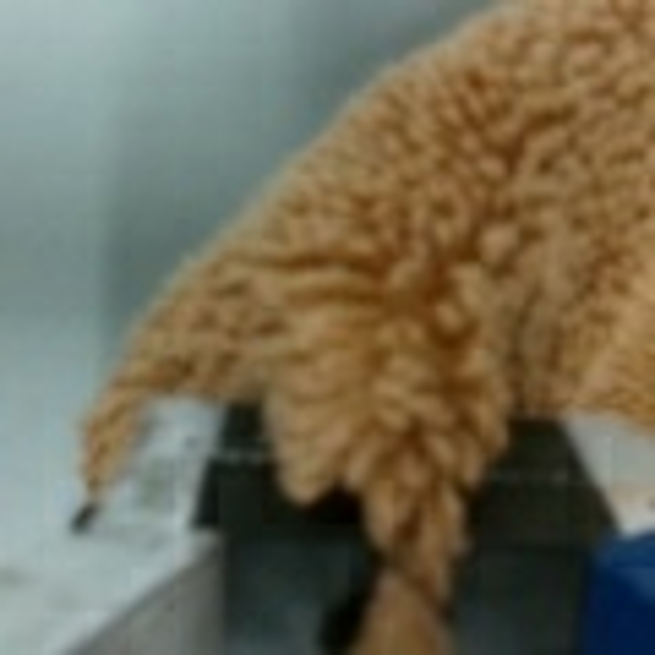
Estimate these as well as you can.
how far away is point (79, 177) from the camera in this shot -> 10.6 cm, roughly.
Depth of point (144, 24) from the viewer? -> Somewhere near 10.2 cm.
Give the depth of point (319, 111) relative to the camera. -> Roughly 10.5 cm.
